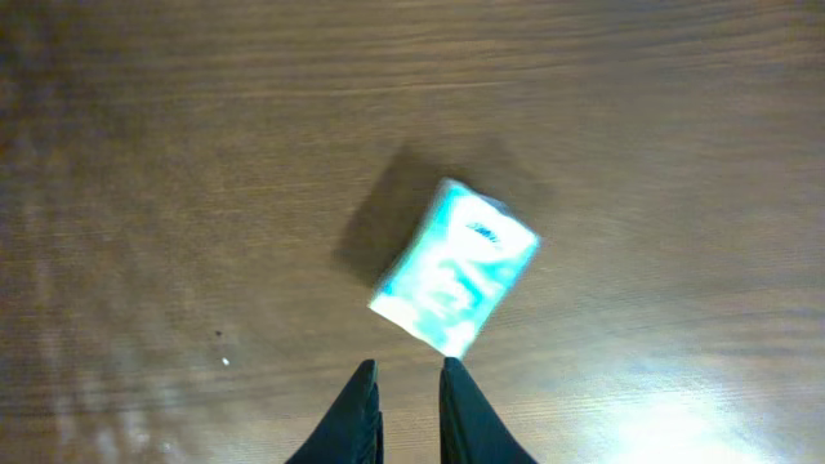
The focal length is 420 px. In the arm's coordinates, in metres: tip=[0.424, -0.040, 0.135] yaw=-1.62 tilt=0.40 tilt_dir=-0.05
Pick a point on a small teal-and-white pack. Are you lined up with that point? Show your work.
Small teal-and-white pack: at (451, 277)
Spot straight below the gripper: (411, 290)
Offset right in the image: about 0.019 m
Offset up in the image: about 0.006 m
Image right, in the arm's axes = (cos(yaw), sin(yaw)) = (cos(-1.62), sin(-1.62)) = (-0.049, -0.999)
Image up, in the arm's axes = (-sin(yaw), cos(yaw)) = (0.999, -0.049)
Move = offset right * image right + offset up * image up = 0.019 * (-0.049, -0.999) + 0.006 * (0.999, -0.049) = (0.005, -0.019) m
New position = tip + move = (0.424, -0.040) + (0.005, -0.019) = (0.429, -0.059) m
Length of the move = sqrt(0.005^2 + (-0.019)^2) = 0.01965 m
Lined up (within 0.02 m)? 0.01965 < 0.02, so yes
